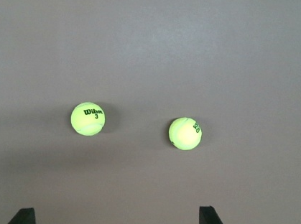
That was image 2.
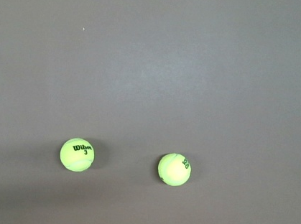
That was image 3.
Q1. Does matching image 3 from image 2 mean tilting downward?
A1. no

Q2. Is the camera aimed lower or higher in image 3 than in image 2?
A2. higher

